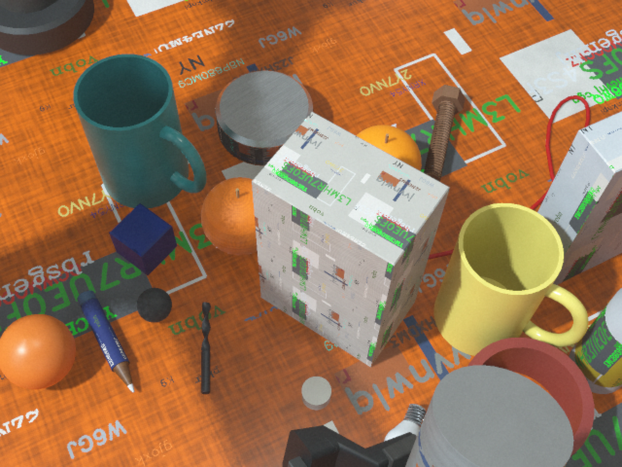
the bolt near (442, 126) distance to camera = 27.9 in
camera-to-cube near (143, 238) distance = 24.7 in
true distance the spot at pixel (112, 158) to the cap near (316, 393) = 9.4 in
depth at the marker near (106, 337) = 24.0 in
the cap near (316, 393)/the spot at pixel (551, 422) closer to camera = the spot at pixel (551, 422)
